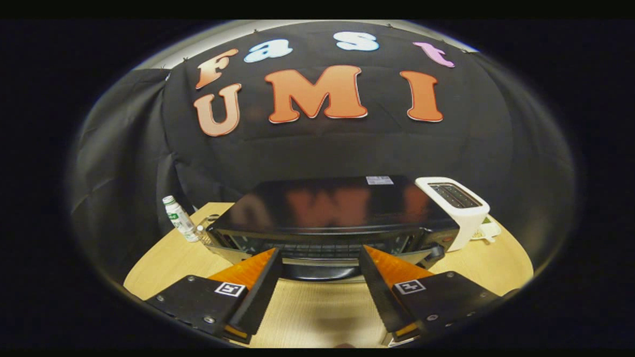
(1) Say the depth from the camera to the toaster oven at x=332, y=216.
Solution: 25.2 centimeters
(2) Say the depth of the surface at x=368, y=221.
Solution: 22.9 centimeters
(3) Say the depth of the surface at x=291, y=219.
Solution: 25.3 centimeters
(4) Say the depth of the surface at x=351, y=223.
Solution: 23.0 centimeters
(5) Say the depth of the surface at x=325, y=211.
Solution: 27.0 centimeters
